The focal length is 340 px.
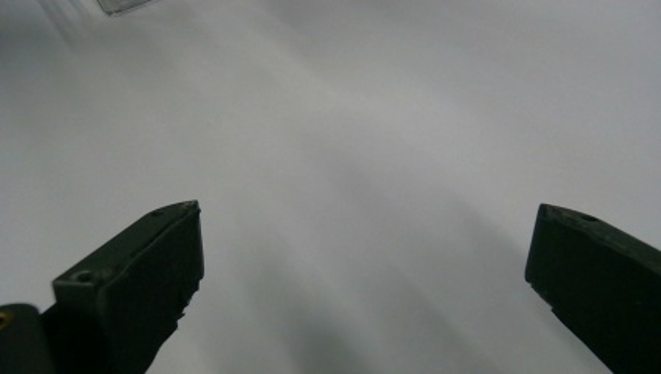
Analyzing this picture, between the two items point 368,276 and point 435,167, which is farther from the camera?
point 435,167

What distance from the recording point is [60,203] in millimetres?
162

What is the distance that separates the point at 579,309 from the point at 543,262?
13 millimetres

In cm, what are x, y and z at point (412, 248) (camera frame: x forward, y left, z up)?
(13.9, -3.4, -2.5)

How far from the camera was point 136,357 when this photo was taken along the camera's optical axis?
6.3cm

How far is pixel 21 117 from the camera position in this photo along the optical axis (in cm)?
20.0

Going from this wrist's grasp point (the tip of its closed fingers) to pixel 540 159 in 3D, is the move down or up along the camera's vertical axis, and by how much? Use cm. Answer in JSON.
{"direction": "up", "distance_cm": 2.0}

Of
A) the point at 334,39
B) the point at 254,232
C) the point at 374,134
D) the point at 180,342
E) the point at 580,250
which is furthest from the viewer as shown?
the point at 334,39

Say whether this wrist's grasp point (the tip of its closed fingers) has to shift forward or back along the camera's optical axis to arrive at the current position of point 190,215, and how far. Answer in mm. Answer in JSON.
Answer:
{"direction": "back", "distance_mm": 28}

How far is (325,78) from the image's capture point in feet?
0.671

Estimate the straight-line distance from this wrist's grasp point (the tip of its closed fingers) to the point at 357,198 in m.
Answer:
0.042

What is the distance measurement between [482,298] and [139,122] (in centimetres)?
19.4

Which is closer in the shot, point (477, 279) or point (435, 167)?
point (477, 279)

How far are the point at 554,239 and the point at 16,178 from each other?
0.235 meters

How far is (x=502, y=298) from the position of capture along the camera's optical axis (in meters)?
0.126

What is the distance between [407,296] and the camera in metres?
0.128

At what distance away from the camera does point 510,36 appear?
22.0 centimetres

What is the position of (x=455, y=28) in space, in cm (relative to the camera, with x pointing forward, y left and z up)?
(22.8, -8.5, 10.7)

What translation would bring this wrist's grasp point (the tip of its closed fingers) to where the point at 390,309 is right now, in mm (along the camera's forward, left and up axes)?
(14, -14, -39)

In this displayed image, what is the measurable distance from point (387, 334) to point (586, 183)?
0.115 metres

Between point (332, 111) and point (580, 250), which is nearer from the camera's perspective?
point (580, 250)

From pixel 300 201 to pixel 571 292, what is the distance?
106 mm

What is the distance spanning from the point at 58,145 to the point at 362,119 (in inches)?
6.58

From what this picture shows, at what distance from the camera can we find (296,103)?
193 mm

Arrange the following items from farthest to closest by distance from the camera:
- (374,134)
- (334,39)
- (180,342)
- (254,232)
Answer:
(334,39) > (374,134) > (254,232) > (180,342)

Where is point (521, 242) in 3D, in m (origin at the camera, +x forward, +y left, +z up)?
(0.138, -0.078, -0.023)

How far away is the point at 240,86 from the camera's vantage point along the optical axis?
0.204 meters
